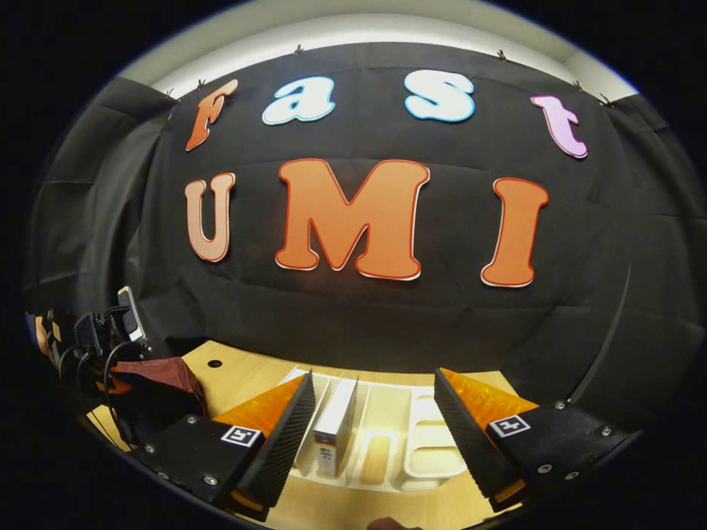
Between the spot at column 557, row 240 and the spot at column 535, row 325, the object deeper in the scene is the spot at column 535, row 325.
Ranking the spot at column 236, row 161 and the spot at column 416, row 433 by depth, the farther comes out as the spot at column 236, row 161.
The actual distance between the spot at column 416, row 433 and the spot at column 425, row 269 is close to 15.3 in.
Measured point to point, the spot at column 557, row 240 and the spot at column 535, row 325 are 11.6 in apart.
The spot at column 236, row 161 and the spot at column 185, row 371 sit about 26.0 in from each other.
